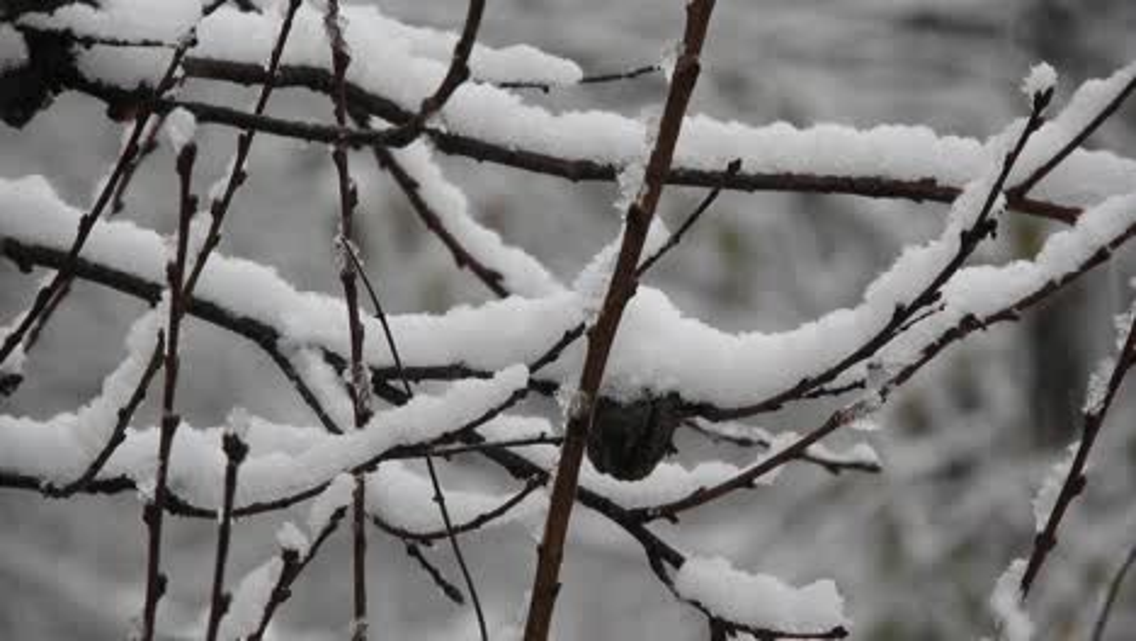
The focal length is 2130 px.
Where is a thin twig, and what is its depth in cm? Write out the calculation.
Pixel: (462, 525)
Opposite edges: (387, 532), (542, 486)
Span in the image = √((542 - 387)² + (532 - 486)²) = 162 px
Real span ≈ 4.6 cm
Distance from the camera = focal length × real span / span in the image = 2130 × 4.6 / 162 = 60.5 cm
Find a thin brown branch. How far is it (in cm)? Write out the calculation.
Pixel: (595, 166)
Opposite edges: (93, 93), (1076, 217)
Span in the image = √((1076 - 93)² + (217 - 93)²) = 991 px
Real span ≈ 28.0 cm
Distance from the camera = focal length × real span / span in the image = 2130 × 28.0 / 991 = 60.2 cm
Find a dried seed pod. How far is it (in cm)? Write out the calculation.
Pixel: (632, 435)
Opposite edges: (593, 462), (680, 399)
Span in the image = √((680 - 593)² + (462 - 399)²) = 107 px
Real span ≈ 3.0 cm
Distance from the camera = focal length × real span / span in the image = 2130 × 3.0 / 107 = 59.7 cm
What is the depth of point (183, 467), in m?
0.60
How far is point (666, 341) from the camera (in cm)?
60.7
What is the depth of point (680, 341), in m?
0.61
